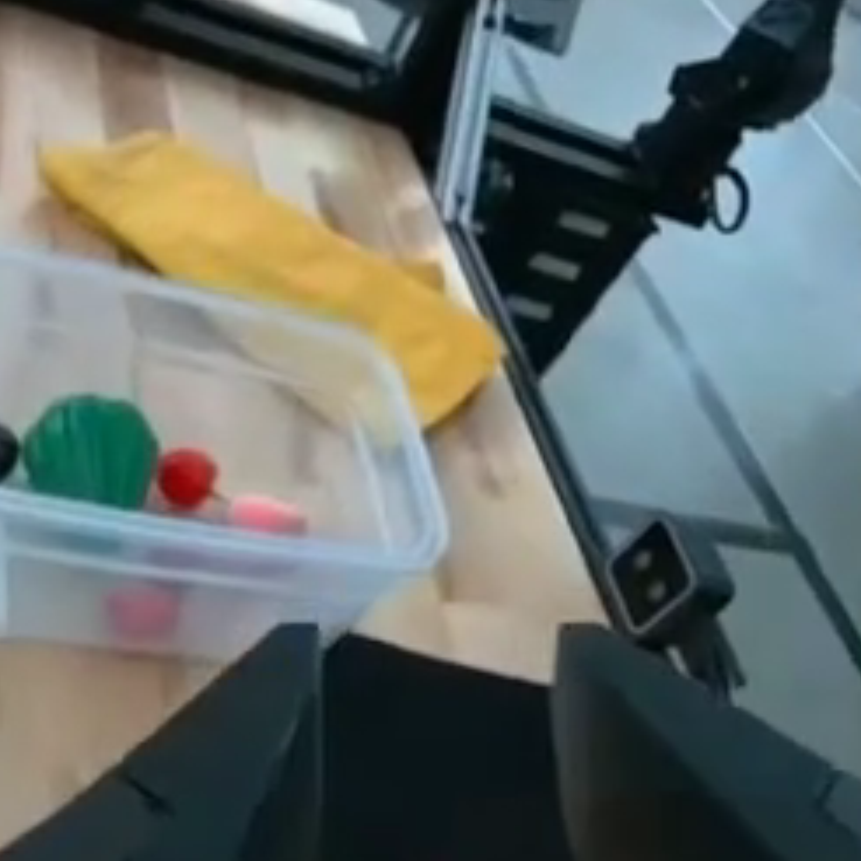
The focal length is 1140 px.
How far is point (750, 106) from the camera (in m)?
0.823
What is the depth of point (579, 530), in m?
0.571
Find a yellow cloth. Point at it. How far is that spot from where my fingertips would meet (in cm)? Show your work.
Where the fingertips would meet: at (459, 684), depth ≈ 11.0 cm
Yellow cloth: at (173, 201), depth ≈ 59.4 cm
Ahead = object depth - fingertip depth = 59.4 - 11.0 = 48.4 cm
Right of the fingertips ≈ -10.5 cm
Down from the fingertips ≈ -16.8 cm
Straight-line distance = √(ahead² + right² + down²) = √(48.4² + (-10.5)² + (-16.8)²) = 52.3 cm
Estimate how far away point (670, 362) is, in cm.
251.7
